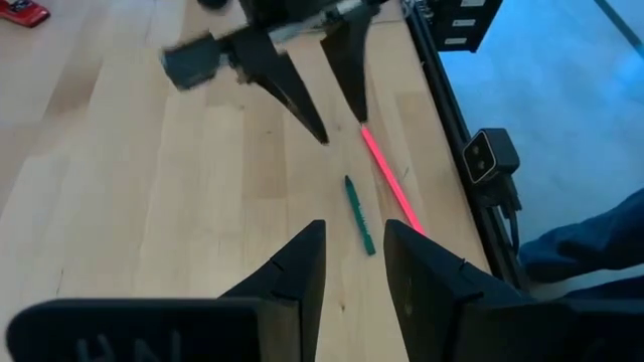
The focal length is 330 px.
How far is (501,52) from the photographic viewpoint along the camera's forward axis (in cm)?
172.5

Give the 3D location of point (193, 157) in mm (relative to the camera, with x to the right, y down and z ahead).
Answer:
(-147, -30, 363)

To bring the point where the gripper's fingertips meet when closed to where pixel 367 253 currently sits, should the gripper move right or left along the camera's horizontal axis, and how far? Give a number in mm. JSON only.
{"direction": "right", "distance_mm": 31}

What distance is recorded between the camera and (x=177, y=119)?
38.9cm

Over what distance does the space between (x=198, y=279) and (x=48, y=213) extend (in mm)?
174

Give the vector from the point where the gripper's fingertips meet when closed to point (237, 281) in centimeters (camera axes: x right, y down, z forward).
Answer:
(-9.0, 7.0, 19.0)

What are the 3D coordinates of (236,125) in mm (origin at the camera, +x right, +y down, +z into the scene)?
(-105, -71, 387)

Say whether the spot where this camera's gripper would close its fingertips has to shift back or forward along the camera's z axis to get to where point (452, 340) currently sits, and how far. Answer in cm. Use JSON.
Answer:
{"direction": "back", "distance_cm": 4.8}

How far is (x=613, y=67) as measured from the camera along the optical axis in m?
1.698

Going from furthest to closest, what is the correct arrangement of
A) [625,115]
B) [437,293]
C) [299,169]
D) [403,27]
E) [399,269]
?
[625,115] → [403,27] → [299,169] → [399,269] → [437,293]

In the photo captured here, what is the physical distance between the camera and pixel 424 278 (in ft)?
0.242

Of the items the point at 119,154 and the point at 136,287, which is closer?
the point at 136,287

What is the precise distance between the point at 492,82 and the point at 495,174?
1.536 m

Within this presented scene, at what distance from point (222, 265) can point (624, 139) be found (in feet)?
6.154

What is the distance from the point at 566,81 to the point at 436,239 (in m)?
1.808

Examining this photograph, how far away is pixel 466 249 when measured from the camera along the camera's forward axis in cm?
32.2

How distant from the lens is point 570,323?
3.5cm

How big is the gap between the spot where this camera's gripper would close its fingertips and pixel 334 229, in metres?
0.219

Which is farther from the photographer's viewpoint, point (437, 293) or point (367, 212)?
point (367, 212)

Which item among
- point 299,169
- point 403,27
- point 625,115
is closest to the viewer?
point 299,169

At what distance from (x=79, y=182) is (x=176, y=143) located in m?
0.105

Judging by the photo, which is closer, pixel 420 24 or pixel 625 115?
pixel 420 24

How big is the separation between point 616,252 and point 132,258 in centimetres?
96.2

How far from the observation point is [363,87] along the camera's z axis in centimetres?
24.8

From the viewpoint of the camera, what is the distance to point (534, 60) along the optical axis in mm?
1708

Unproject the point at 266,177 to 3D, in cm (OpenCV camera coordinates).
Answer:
(-6.4, -0.8, 35.4)

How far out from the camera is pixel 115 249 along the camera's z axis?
31.0cm
